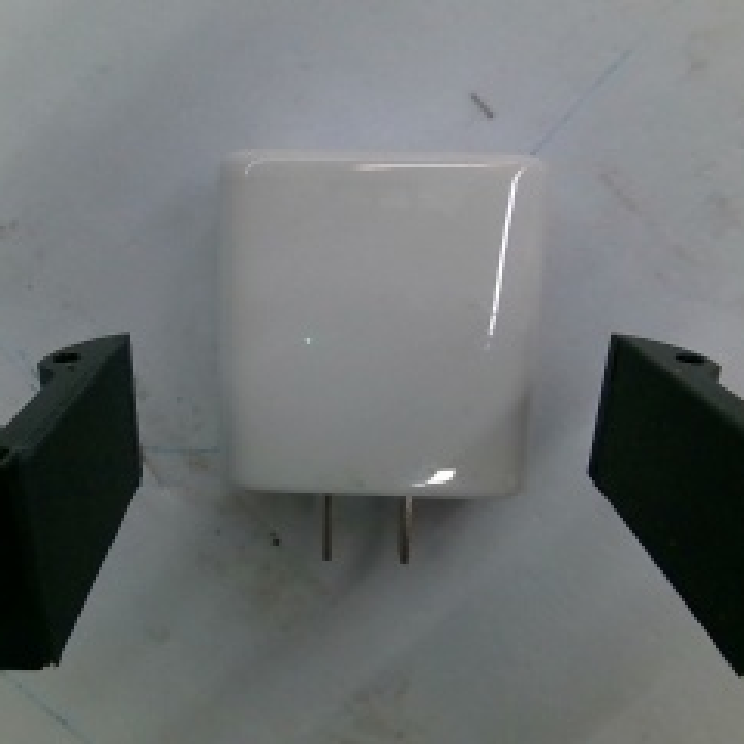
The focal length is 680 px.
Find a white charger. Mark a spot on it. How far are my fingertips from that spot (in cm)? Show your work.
Where the fingertips would meet: at (367, 384), depth ≈ 11.2 cm
White charger: at (382, 258), depth ≈ 9.5 cm
Ahead = object depth - fingertip depth = 9.5 - 11.2 = -1.7 cm
Right of the fingertips ≈ 0.1 cm
Down from the fingertips ≈ -1.8 cm
Total distance = sqrt(ahead^2 + right^2 + down^2) = sqrt((-1.7)^2 + 0.1^2 + (-1.8)^2) = 2.5 cm
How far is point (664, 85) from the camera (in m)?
0.11
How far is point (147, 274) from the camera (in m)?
0.12
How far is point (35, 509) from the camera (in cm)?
6.9
